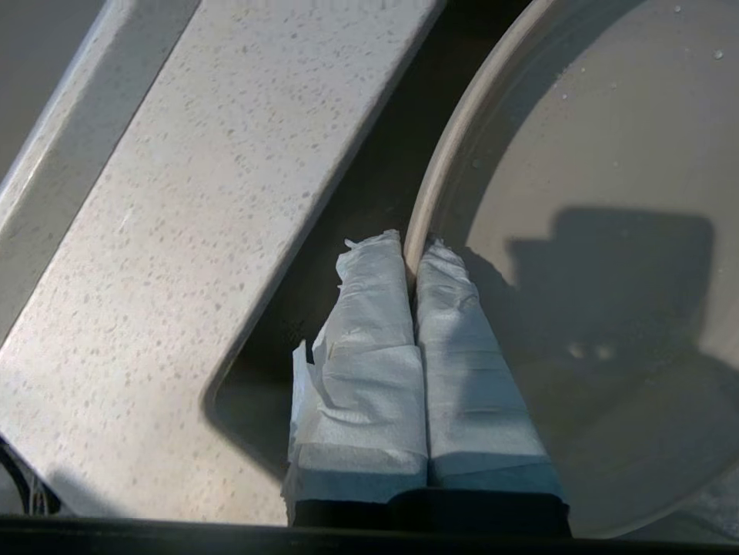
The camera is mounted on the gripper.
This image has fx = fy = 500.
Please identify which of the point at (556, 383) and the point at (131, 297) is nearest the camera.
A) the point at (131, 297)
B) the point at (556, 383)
B) the point at (556, 383)
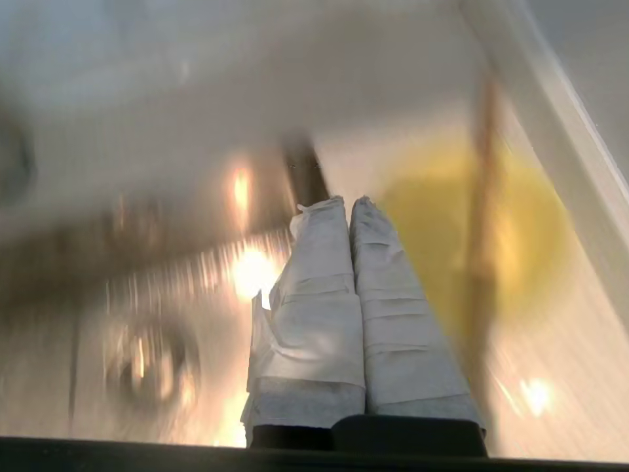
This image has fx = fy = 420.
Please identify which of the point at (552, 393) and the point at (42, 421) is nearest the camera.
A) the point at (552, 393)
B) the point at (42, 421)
A) the point at (552, 393)
